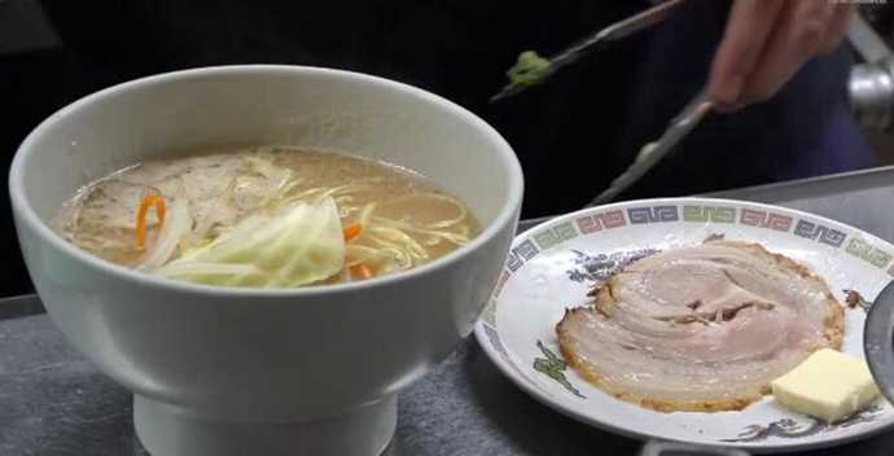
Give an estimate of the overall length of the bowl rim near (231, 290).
7.5 inches
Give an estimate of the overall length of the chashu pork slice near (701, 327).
5.1 inches
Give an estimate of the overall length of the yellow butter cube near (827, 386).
1.7 inches
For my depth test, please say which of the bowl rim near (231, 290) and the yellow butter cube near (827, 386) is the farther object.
the yellow butter cube
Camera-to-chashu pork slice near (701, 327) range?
36.0 inches
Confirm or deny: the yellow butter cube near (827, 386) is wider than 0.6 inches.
yes
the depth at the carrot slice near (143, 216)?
31.0 inches
